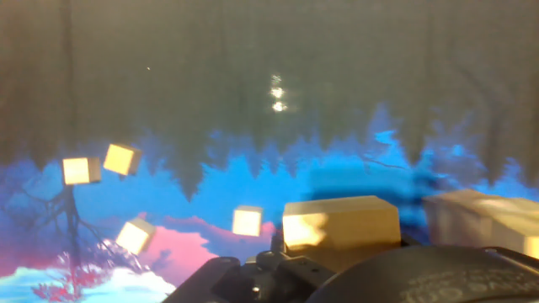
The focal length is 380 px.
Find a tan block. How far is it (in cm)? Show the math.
Position in the image: (81, 168)
Endpoints: (80, 158), (82, 183)
Span in the image = √((82 - 80)² + (183 - 158)²) = 25 px
Physical span ≈ 2.9 cm
Depth = focal length × physical span / span in the image = 380 × 2.9 / 25 = 44.1 cm
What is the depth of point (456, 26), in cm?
45.8
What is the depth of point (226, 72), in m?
0.47
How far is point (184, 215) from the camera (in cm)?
48.8
